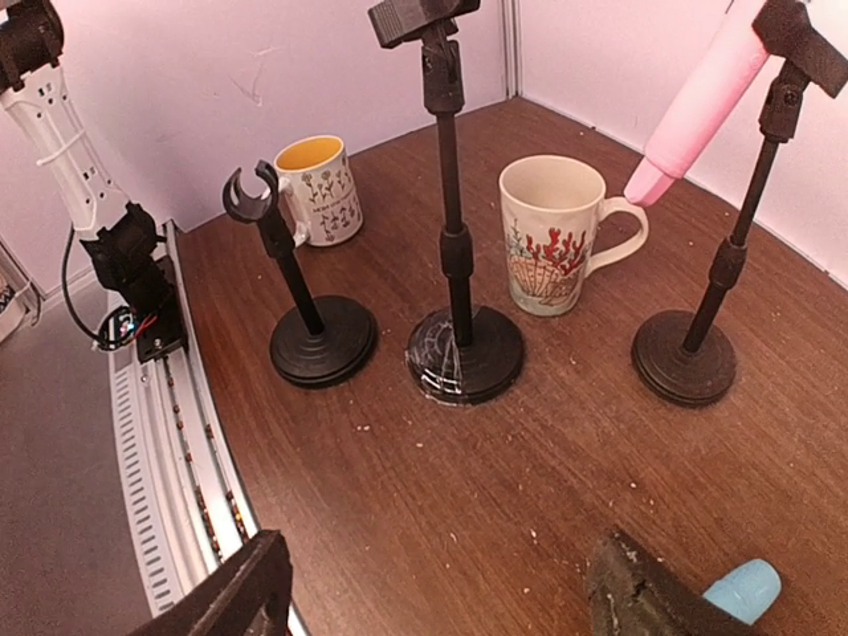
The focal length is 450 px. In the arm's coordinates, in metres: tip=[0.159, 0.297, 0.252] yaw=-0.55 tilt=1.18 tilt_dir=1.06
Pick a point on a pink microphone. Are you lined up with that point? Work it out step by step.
Pink microphone: pixel (737, 56)
Going straight down, the gripper lands at: (471, 625)
Offset right in the image ~ 0.171 m
Offset up in the image ~ 0.196 m
Image right, in the arm's axes = (cos(yaw), sin(yaw)) = (cos(-0.55), sin(-0.55)) = (0.853, -0.523)
Image up, in the arm's axes = (-sin(yaw), cos(yaw)) = (0.523, 0.853)
Move = offset right * image right + offset up * image up = 0.171 * (0.853, -0.523) + 0.196 * (0.523, 0.853) = (0.248, 0.078) m
New position = tip + move = (0.159, 0.297) + (0.248, 0.078) = (0.407, 0.375) m
Distance to move = sqrt(0.248**2 + 0.078**2) = 0.260 m
Lined up (within 0.02 m)? 0.260 >= 0.02, so no
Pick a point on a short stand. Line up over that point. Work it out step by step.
Short stand: pixel (325, 338)
Going straight down, the gripper lands at: (471, 625)
Offset right in the image ~ -0.130 m
Offset up in the image ~ 0.259 m
Image right, in the arm's axes = (cos(yaw), sin(yaw)) = (cos(-0.55), sin(-0.55)) = (0.853, -0.523)
Image up, in the arm's axes = (-sin(yaw), cos(yaw)) = (0.523, 0.853)
Move = offset right * image right + offset up * image up = -0.130 * (0.853, -0.523) + 0.259 * (0.523, 0.853) = (0.025, 0.289) m
New position = tip + move = (0.159, 0.297) + (0.025, 0.289) = (0.184, 0.586) m
Distance to move = sqrt(0.025**2 + 0.289**2) = 0.290 m
Lined up before moving (within 0.02 m)? 0.290 >= 0.02, so no
